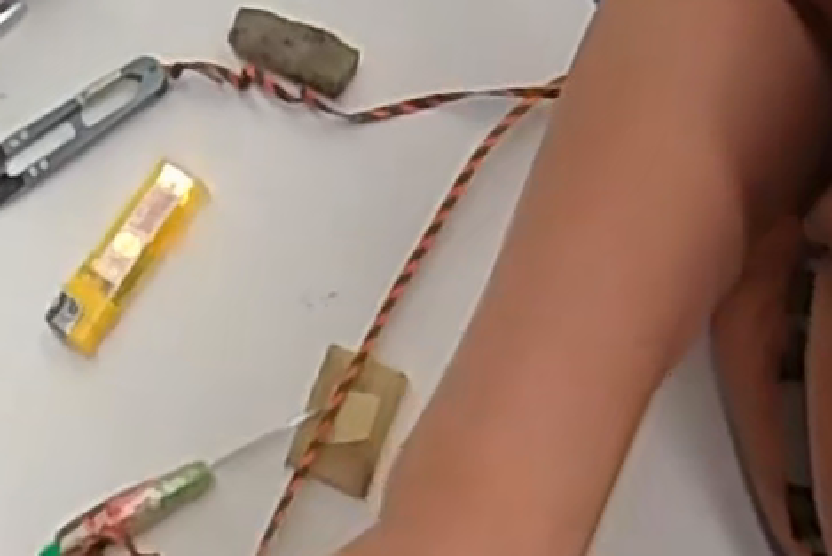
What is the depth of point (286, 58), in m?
0.506
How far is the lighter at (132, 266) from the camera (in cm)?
48.1
